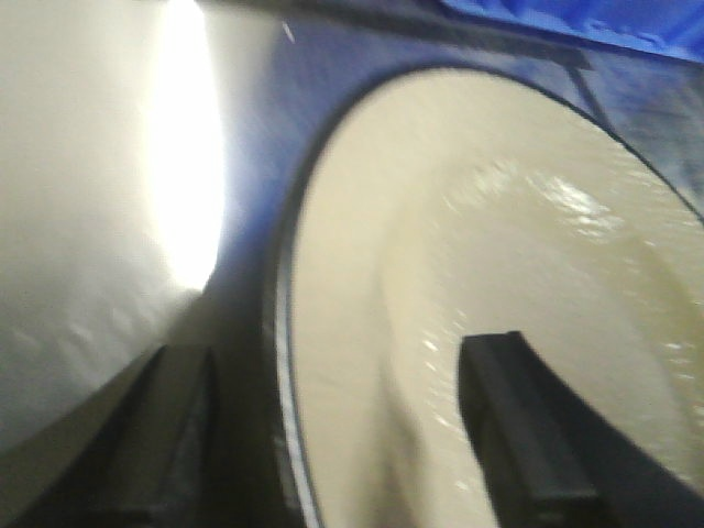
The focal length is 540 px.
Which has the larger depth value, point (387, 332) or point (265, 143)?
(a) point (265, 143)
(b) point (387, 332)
a
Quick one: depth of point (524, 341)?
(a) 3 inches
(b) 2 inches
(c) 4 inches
c
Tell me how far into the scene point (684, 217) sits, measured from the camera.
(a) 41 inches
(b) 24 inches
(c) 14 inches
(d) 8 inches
d
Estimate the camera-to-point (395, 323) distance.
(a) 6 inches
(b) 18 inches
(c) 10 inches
a
